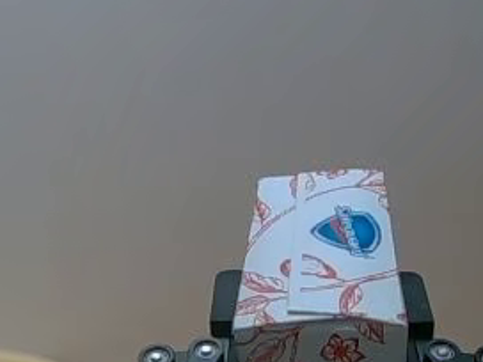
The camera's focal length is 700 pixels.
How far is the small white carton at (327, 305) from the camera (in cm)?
14.7
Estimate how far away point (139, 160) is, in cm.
44.2
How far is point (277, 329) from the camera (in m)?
0.146
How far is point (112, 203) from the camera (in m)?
0.451
